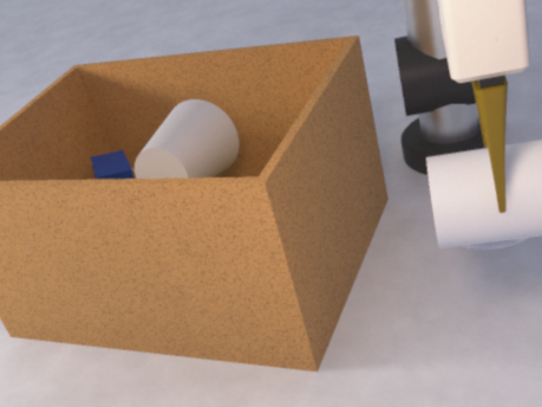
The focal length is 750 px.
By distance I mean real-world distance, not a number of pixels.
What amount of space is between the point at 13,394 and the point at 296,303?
35.1cm

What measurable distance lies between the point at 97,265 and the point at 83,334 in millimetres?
122

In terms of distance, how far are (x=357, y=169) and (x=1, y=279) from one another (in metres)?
0.420

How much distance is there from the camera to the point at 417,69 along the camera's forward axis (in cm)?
91.0

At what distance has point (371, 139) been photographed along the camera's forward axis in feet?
2.911

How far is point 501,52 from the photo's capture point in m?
0.461

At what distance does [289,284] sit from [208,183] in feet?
0.392

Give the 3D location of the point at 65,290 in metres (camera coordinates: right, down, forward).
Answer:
(-0.223, 0.094, 0.800)

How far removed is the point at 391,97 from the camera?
119.5 cm

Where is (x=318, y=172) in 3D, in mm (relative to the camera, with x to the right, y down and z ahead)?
(46, -30, 729)

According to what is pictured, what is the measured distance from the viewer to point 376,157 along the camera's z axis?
905 mm

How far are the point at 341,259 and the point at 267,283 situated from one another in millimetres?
136

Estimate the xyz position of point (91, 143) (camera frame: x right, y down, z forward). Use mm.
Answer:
(-248, -83, 1025)

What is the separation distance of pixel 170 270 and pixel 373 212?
0.288 meters

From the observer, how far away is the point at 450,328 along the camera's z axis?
740 millimetres

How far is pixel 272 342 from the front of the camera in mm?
729

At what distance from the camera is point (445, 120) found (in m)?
0.949

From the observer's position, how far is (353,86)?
0.826 m
